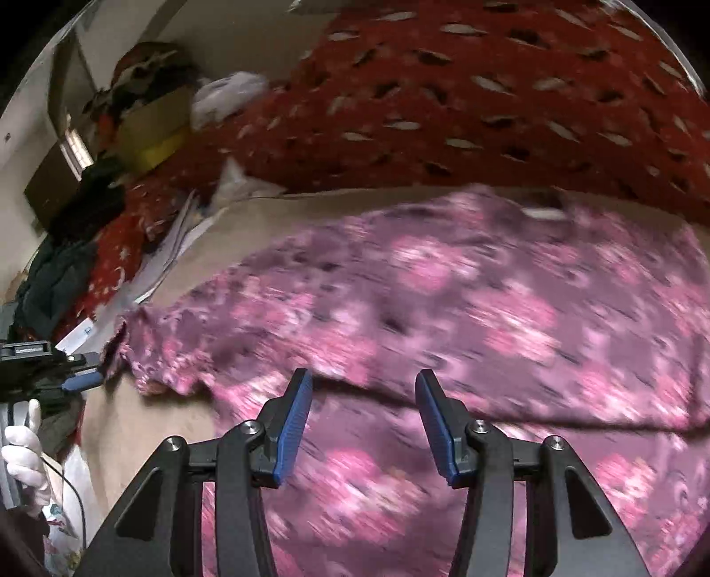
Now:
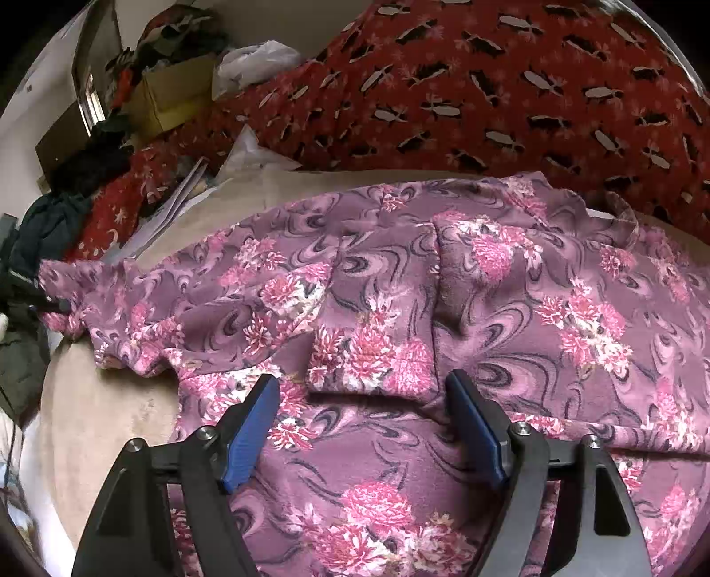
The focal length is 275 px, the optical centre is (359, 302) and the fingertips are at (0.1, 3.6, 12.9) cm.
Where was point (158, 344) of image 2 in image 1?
[193, 370]
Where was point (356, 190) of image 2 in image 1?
[329, 226]
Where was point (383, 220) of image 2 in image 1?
[353, 250]
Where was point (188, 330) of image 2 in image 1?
[215, 357]
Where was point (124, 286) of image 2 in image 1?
[149, 326]
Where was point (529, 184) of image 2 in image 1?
[475, 199]
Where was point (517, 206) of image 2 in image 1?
[461, 223]
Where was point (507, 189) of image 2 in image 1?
[454, 207]
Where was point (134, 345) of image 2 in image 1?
[174, 372]
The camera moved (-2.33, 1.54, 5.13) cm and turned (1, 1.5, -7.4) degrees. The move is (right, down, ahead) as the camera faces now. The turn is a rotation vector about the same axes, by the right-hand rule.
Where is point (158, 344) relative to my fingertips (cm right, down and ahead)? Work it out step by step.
In image 1: (193, 370)
Lens distortion: too large to triangulate
Depth ~ 14.5 cm
Right of the camera ~ -13.3 cm
Down from the camera ~ 2.8 cm
From the fingertips = (right, down, depth) - fingertips = (-13.3, 2.8, 14.5) - (0.1, 3.6, 12.9) = (-13.4, -0.8, 1.6) cm
Would closing now pinch that exact spot? no
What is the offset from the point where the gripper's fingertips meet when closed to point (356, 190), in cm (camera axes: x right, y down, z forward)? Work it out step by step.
In image 1: (329, 226)
Lens distortion: too large to triangulate
Depth ~ 20.7 cm
Right of the camera ~ -0.2 cm
Down from the camera ~ -8.9 cm
From the fingertips = (right, down, depth) - fingertips = (-0.2, -8.9, 20.7) - (0.1, 3.6, 12.9) = (-0.3, -12.5, 7.8) cm
Would closing now pinch that exact spot? no
